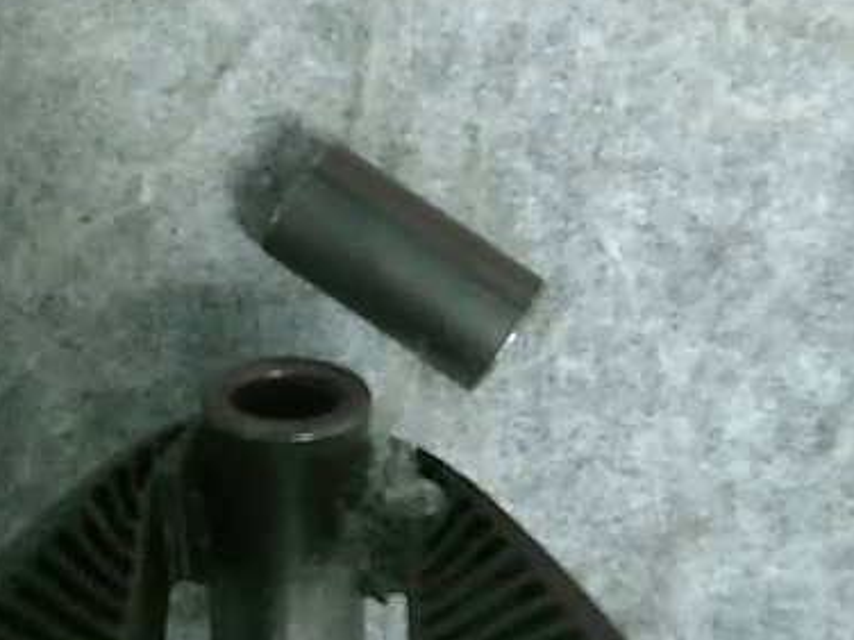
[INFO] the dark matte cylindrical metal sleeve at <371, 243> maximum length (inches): 1.3
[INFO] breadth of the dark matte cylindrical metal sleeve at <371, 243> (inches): 0.6
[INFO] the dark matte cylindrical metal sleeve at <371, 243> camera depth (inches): 4.9
